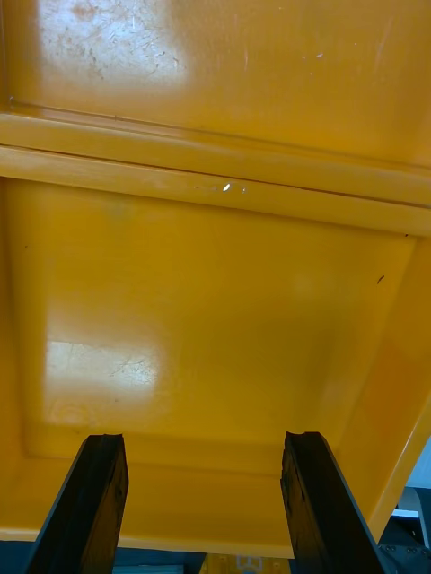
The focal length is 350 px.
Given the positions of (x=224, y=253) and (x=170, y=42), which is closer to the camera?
(x=170, y=42)

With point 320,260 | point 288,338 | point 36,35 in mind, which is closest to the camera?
point 36,35

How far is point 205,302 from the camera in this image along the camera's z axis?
277 mm

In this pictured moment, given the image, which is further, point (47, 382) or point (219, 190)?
point (47, 382)

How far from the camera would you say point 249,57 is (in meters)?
0.216

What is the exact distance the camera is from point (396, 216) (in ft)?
0.619

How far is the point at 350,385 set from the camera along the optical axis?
1.019ft

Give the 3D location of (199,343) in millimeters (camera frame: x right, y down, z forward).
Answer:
(-6, 54, 292)

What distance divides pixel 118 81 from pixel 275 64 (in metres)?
0.099

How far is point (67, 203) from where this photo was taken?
24.6cm

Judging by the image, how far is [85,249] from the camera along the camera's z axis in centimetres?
25.9

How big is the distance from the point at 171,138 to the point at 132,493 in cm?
30.9

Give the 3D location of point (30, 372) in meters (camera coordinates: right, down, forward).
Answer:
(-0.151, 0.081, 0.300)

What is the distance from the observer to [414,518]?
0.611 meters

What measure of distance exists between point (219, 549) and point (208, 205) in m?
0.286

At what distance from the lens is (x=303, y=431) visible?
0.331 m

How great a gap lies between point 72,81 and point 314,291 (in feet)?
0.731
